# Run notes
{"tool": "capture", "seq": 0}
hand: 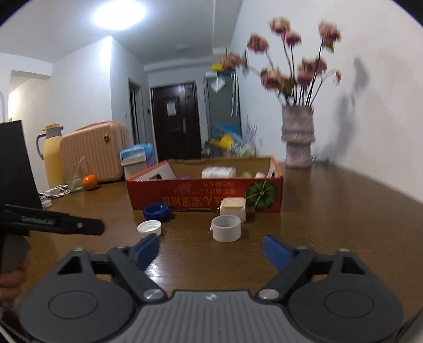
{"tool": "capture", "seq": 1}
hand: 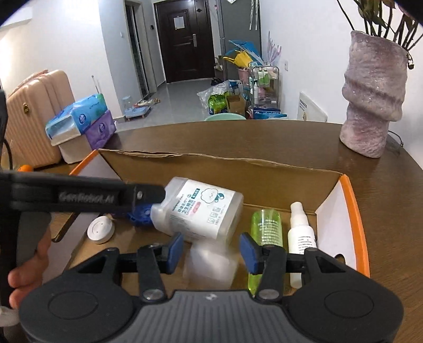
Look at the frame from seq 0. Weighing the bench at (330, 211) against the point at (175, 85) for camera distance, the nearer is the bench at (330, 211).
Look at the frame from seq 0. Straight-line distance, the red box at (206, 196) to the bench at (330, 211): 24.6cm.
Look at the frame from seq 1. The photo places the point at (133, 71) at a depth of 263.2cm.
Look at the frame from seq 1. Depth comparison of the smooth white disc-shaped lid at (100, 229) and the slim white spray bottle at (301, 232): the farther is the smooth white disc-shaped lid.
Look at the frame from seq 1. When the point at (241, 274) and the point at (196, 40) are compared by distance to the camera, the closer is the point at (241, 274).
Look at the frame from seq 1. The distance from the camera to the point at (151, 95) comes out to 341.1cm.
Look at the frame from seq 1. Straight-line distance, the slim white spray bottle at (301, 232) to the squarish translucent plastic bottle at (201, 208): 10.2cm.
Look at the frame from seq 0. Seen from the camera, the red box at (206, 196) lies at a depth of 37.3cm.
